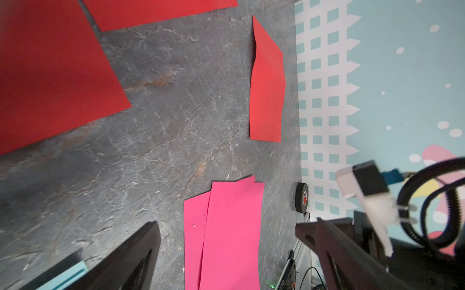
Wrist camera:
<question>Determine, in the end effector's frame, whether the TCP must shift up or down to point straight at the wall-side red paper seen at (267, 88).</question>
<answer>up</answer>
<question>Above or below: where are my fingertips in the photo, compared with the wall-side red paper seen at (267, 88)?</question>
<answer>below</answer>
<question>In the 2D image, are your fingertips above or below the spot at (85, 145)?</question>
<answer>below</answer>
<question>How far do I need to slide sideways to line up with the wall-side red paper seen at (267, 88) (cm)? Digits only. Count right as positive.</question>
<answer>+6.6</answer>
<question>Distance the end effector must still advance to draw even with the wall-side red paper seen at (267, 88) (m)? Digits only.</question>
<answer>0.279</answer>
